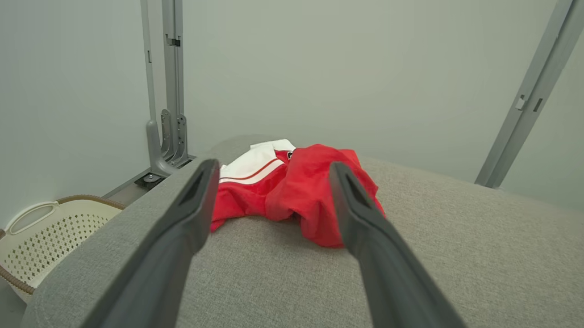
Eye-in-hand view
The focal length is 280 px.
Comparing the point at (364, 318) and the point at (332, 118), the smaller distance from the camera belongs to the point at (364, 318).
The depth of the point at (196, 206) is 0.08 m.
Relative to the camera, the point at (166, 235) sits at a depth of 0.07 m.
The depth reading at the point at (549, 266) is 0.31 m.
